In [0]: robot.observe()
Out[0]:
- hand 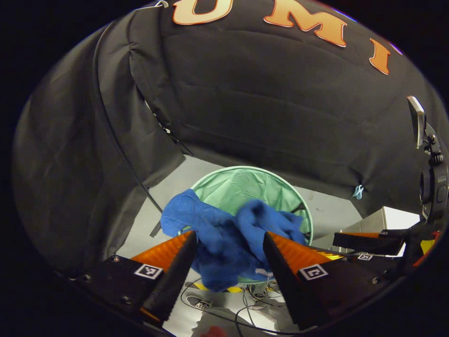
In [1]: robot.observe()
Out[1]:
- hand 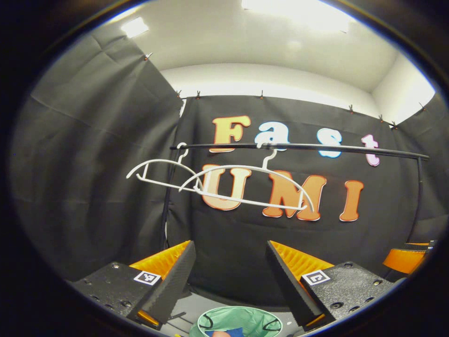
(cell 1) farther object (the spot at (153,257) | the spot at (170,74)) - the spot at (170,74)
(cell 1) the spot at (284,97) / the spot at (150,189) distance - 48.2 inches
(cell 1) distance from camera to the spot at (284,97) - 37.1 inches
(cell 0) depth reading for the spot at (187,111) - 27.1 inches
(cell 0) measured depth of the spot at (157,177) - 32.6 inches
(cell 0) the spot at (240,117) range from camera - 25.2 inches
